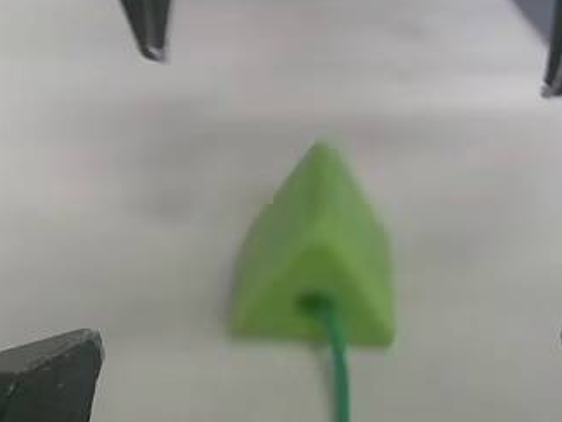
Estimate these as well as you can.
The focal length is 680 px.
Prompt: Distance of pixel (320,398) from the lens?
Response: 12.4 centimeters

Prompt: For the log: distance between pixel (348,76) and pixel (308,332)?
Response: 10.6 centimeters

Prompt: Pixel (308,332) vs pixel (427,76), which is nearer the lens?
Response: pixel (308,332)

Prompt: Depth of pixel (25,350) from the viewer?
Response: 9.2 centimeters

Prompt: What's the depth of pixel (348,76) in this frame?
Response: 21.5 centimeters

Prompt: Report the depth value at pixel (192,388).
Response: 12.5 centimeters

